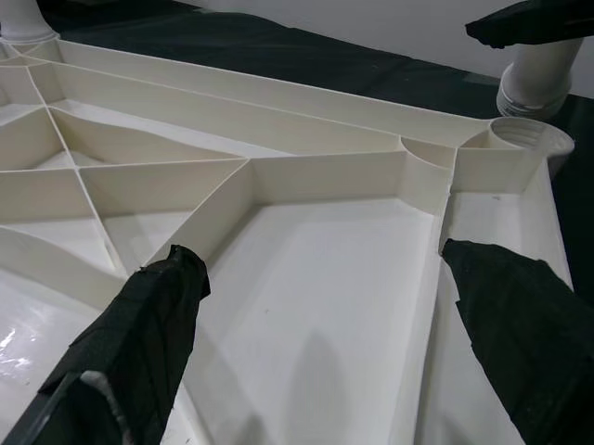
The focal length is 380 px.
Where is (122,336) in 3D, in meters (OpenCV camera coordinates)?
(-0.029, 0.019, 0.062)

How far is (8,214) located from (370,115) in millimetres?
244

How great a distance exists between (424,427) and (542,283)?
86 millimetres

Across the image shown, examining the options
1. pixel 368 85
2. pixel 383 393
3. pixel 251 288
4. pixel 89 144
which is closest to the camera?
pixel 383 393

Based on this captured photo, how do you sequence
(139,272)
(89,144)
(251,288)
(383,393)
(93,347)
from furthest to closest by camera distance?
(89,144), (251,288), (383,393), (139,272), (93,347)

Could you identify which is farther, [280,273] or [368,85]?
[368,85]

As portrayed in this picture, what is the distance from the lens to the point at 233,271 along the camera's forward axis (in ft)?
0.64

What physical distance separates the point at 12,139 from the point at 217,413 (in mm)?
242

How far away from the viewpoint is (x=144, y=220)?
8.74 inches

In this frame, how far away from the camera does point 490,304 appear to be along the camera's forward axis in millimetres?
83

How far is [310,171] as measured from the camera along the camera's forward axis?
234 millimetres

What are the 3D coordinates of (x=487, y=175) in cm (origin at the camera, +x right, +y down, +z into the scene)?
(12.4, -3.0, 24.7)

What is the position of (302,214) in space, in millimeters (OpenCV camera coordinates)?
(1, -4, 234)

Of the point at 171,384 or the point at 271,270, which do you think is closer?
the point at 171,384

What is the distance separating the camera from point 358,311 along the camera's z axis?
0.18m

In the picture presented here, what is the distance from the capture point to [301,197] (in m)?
0.24

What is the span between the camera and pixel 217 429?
0.13 metres

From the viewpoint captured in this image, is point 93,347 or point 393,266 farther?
point 393,266

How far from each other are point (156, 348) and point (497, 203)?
234mm

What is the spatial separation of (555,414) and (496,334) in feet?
0.07

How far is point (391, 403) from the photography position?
14.3 centimetres

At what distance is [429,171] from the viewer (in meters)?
0.23

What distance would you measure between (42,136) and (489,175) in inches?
12.53
